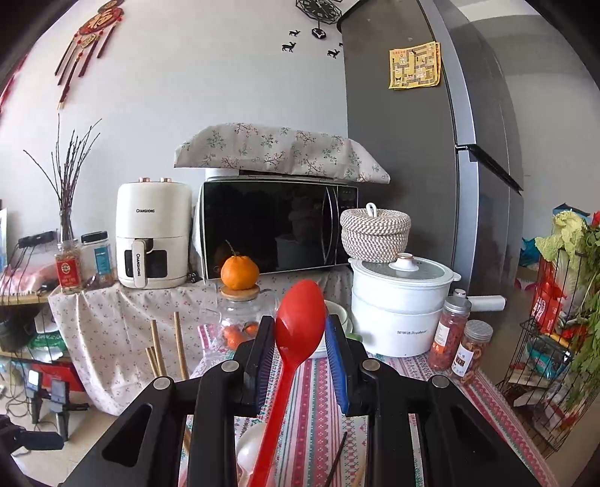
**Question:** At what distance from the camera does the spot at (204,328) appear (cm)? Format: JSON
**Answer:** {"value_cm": 57.3}

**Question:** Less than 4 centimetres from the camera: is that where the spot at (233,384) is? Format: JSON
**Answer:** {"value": false}

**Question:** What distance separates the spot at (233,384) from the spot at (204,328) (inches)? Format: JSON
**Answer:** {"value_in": 22.5}

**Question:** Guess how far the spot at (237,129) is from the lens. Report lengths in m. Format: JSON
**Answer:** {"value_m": 0.467}

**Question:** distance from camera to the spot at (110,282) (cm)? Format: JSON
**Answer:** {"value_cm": 48.4}

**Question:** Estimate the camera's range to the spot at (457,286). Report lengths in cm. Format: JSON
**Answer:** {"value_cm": 55.5}

